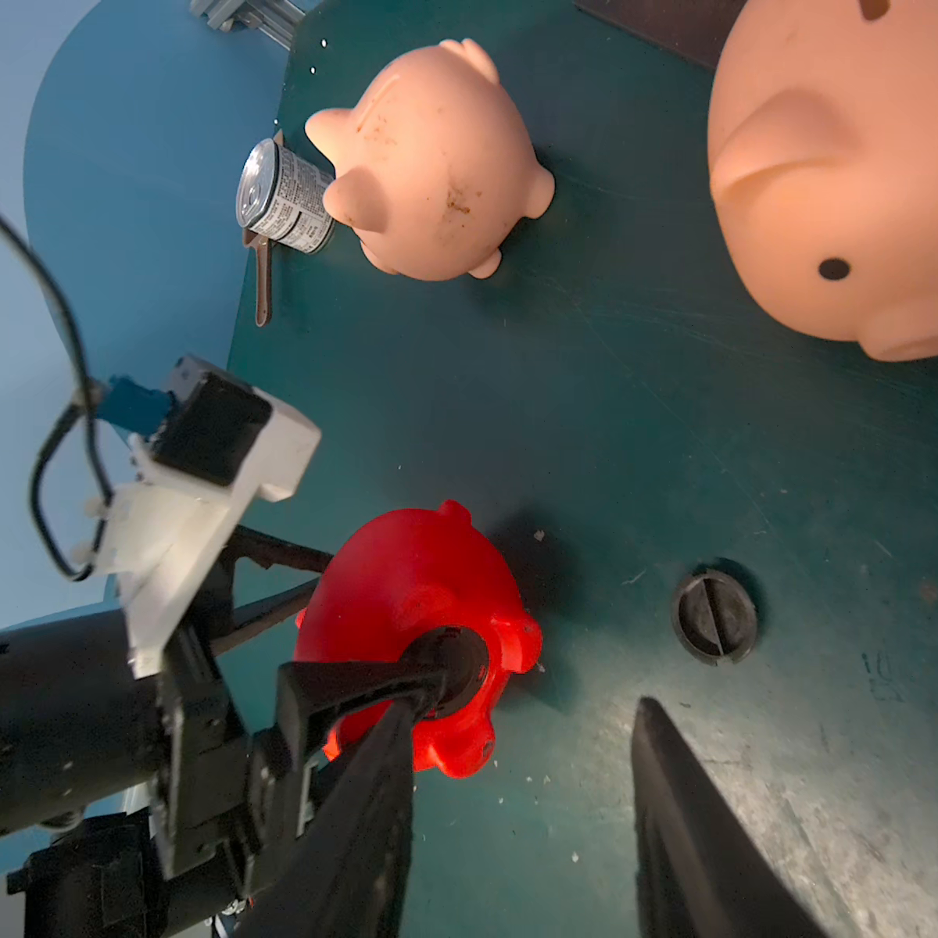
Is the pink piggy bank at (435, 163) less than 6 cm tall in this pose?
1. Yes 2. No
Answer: 2.
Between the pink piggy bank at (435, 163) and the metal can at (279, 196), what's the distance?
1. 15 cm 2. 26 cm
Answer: 2.
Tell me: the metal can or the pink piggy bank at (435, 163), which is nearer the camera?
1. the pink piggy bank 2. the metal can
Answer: 1.
